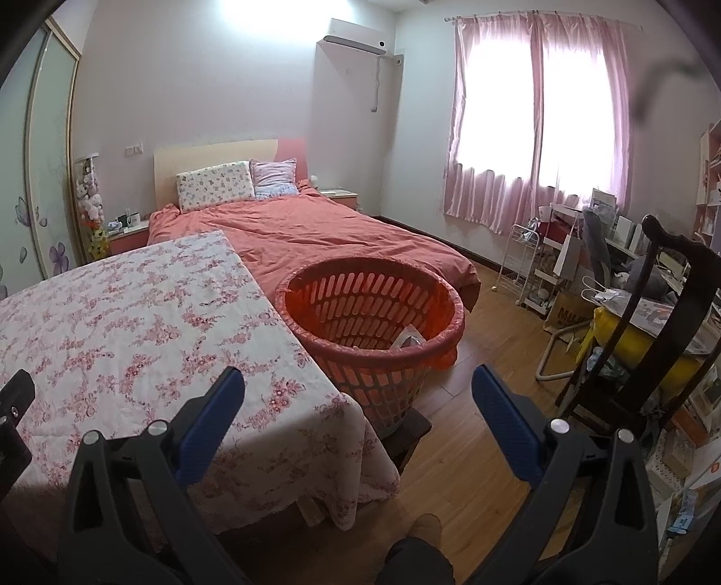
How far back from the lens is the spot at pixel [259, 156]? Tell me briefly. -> Looks like 7.3 feet.
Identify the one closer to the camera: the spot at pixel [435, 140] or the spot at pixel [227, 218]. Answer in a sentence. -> It looks like the spot at pixel [227, 218] is nearer.
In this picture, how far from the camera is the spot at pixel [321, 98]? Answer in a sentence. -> The depth is 7.8 feet.
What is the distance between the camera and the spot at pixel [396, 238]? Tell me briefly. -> Somewhere near 4.7 feet.
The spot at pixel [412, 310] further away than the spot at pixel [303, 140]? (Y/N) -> N
